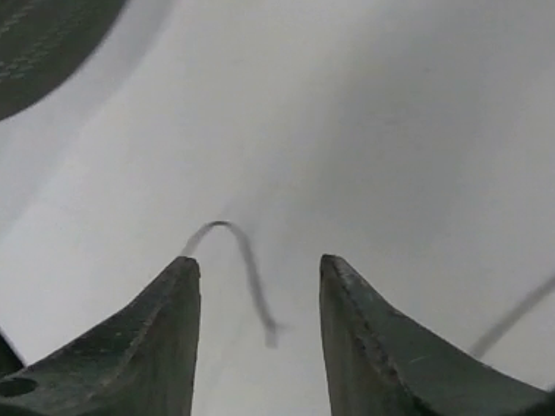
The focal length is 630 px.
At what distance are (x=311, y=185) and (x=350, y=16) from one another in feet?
0.268

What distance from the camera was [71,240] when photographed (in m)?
0.335

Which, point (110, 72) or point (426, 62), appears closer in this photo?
point (426, 62)

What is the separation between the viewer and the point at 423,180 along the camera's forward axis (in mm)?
272

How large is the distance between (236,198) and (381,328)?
0.683ft

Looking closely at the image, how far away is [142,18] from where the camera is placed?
0.339m

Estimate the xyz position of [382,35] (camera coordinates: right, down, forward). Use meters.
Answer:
(0.048, -0.079, 0.289)

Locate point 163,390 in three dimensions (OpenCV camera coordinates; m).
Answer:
(-0.017, 0.027, 0.093)

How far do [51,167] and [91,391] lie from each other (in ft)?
0.973

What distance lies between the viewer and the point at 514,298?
0.829ft

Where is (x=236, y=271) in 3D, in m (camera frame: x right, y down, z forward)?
(-0.020, 0.030, 0.298)

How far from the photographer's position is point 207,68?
0.320 metres

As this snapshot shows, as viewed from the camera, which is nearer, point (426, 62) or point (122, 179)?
point (426, 62)

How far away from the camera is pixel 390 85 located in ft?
0.931

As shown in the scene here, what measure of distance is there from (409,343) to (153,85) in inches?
10.46

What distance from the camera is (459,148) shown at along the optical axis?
269mm

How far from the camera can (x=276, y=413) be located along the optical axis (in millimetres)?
281

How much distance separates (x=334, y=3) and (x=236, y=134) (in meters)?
0.078

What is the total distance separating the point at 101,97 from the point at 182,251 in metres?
0.100

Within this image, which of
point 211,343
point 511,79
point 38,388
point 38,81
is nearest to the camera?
point 38,388

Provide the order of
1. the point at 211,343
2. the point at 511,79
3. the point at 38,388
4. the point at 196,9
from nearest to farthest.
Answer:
the point at 38,388, the point at 511,79, the point at 211,343, the point at 196,9

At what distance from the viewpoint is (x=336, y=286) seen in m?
0.124

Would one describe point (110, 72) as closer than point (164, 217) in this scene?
No
